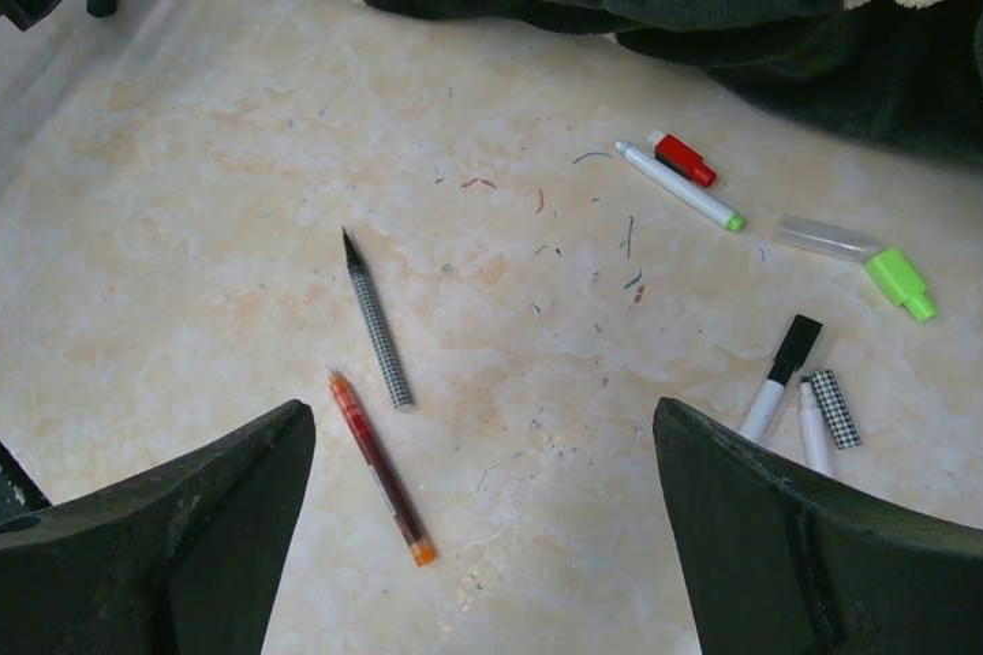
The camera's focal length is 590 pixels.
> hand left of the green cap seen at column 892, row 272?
Yep.
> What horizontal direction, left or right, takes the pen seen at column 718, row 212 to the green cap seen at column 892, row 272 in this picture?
right
